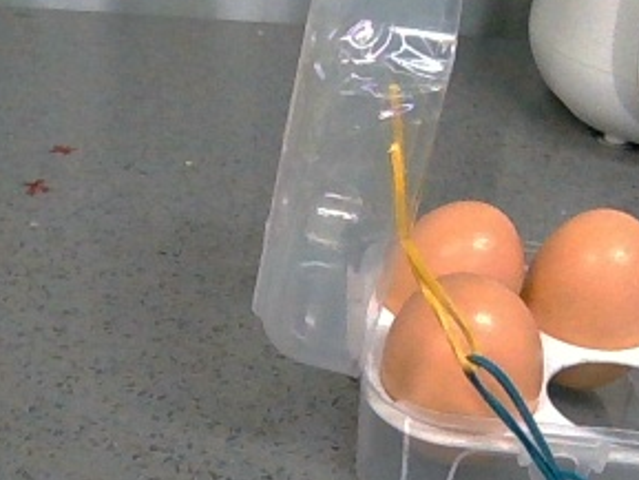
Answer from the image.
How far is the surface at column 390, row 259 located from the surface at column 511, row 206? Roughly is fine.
About 21 centimetres.
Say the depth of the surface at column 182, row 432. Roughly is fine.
About 25 centimetres.
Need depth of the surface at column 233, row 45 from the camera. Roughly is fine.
About 65 centimetres.
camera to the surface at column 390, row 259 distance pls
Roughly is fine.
About 23 centimetres.
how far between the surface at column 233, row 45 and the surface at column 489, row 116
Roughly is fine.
About 21 centimetres.
